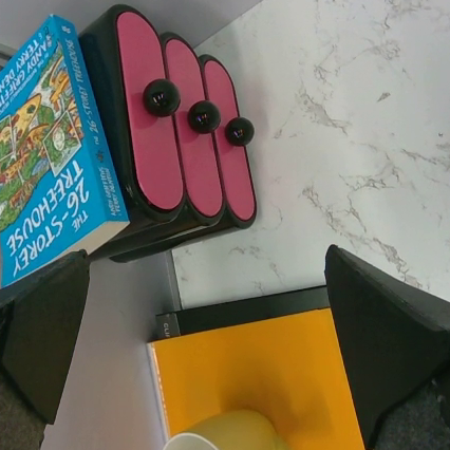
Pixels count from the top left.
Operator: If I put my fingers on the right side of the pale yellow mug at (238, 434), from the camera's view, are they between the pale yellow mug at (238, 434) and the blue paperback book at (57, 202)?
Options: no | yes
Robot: no
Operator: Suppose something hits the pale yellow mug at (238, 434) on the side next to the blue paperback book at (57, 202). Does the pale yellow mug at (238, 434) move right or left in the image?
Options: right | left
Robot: right
